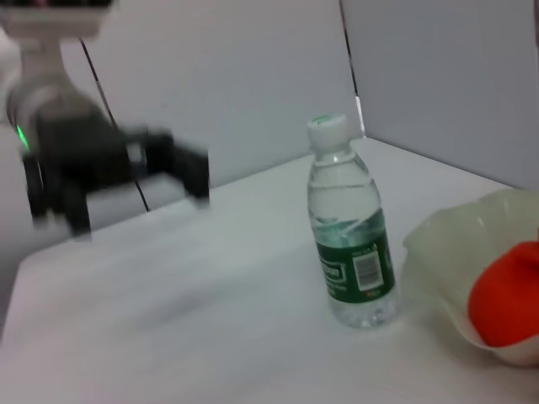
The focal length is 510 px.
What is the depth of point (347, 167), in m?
0.39
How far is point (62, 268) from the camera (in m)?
0.70
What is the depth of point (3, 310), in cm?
80.3
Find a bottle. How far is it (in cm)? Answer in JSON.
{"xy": [345, 204], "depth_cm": 39.3}
